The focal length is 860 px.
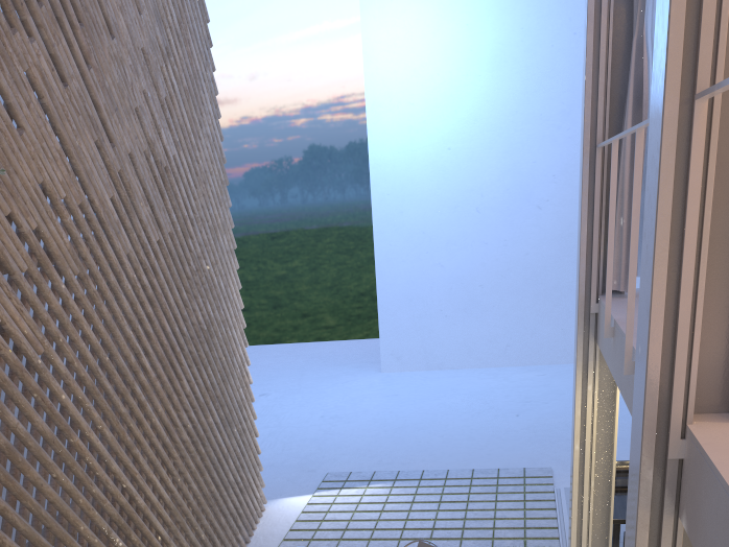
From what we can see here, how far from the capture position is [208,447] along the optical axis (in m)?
4.14

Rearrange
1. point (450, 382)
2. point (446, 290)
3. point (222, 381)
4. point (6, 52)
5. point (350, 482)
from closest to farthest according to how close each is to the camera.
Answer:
1. point (6, 52)
2. point (222, 381)
3. point (350, 482)
4. point (450, 382)
5. point (446, 290)

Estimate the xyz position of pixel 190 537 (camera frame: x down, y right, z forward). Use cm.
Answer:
(111, -77, 364)

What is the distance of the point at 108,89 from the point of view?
3368 millimetres

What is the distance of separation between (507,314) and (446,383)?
1.09 meters

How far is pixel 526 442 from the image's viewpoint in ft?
21.5

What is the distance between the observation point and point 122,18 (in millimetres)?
3655

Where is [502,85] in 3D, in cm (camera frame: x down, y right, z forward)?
(-166, 131, 941)

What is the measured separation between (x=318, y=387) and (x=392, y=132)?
2.60 meters

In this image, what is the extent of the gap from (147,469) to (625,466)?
101 inches

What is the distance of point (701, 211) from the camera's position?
145 centimetres

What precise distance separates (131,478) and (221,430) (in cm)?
127

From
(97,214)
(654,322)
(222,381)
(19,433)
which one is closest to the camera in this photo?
(654,322)

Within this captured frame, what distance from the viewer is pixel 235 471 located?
183 inches

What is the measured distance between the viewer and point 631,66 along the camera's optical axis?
3136mm

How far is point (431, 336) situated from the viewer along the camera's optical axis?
9699 mm

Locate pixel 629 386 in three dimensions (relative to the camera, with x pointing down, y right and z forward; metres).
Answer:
(0.28, 0.68, 2.27)

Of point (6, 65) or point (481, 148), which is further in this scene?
point (481, 148)

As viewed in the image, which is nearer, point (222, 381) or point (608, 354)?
point (608, 354)

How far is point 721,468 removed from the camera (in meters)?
1.22

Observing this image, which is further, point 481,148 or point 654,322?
point 481,148

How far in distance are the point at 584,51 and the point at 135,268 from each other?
1732 mm

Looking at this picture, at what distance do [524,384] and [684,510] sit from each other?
7.29 metres
